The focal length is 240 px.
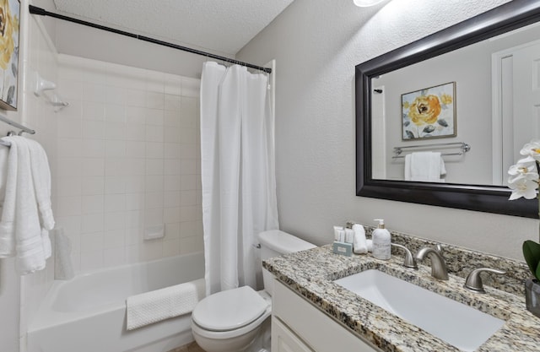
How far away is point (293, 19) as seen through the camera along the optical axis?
1.75 metres

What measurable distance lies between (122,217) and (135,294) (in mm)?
683

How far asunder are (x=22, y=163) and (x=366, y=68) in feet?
5.16

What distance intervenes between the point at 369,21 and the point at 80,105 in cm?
219

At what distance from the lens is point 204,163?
168 centimetres

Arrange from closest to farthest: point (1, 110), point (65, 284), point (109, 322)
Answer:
point (1, 110), point (109, 322), point (65, 284)

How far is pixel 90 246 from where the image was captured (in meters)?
2.00

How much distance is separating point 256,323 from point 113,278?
1485 millimetres

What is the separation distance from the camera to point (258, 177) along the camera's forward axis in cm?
186

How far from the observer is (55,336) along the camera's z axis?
1.28 m

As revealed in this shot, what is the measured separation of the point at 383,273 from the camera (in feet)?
3.17

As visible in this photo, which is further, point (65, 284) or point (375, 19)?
point (65, 284)

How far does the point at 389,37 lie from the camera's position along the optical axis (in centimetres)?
113

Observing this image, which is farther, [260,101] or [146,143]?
[146,143]

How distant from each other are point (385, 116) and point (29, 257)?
1.62 metres

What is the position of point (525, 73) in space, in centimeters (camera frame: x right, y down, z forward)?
(81, -33, 76)

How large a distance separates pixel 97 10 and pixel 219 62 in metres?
1.03

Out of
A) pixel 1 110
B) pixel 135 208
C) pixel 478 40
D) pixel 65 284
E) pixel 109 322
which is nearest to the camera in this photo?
pixel 478 40

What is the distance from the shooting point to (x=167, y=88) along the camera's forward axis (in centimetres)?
231

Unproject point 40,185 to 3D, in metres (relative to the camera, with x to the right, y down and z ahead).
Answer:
(-0.99, 0.04, 1.03)

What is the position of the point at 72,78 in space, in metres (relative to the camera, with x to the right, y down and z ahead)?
(-1.59, -0.79, 1.94)

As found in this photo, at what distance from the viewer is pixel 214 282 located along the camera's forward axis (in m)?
1.71

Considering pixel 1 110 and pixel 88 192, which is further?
pixel 88 192
